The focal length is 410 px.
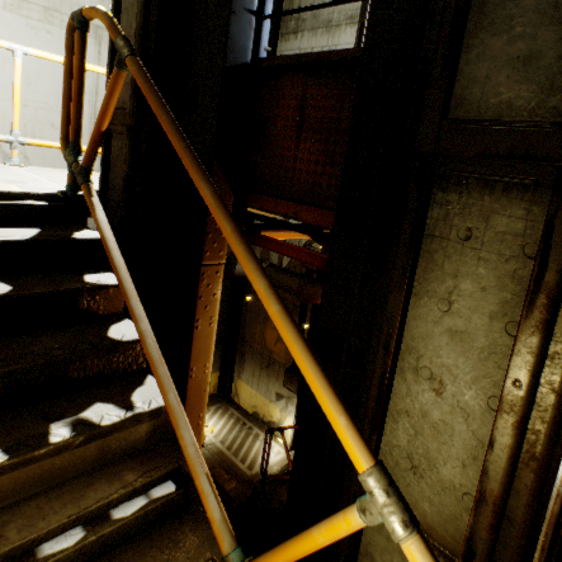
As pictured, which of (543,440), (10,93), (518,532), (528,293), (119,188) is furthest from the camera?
(10,93)

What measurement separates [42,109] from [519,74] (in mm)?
9276

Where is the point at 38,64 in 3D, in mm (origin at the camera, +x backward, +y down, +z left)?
(-7801, -4308, 4757)

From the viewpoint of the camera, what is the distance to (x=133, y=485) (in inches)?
86.6

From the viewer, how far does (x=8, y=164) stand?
472 cm

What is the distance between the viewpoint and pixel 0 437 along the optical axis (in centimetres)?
205

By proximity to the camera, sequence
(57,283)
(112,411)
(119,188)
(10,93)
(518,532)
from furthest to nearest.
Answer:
(10,93) → (119,188) → (57,283) → (112,411) → (518,532)

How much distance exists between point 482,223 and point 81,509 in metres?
2.14

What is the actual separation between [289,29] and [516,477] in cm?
1180

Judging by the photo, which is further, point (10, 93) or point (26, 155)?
point (26, 155)

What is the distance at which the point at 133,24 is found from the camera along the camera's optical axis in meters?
3.12

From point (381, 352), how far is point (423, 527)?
2.37ft

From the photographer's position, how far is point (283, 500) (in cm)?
950

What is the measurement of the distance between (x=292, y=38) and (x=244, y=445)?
11.3 meters

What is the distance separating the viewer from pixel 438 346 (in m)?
1.61

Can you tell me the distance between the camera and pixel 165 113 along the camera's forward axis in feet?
6.84

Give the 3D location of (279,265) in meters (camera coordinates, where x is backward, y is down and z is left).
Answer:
(-11.68, -0.50, 0.00)

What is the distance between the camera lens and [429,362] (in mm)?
1647

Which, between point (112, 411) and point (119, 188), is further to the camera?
point (119, 188)

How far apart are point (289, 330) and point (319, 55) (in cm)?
222

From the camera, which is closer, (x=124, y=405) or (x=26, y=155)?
(x=124, y=405)

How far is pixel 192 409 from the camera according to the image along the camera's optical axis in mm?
3728

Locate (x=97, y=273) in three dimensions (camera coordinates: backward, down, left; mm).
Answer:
(-2987, -75, 1309)
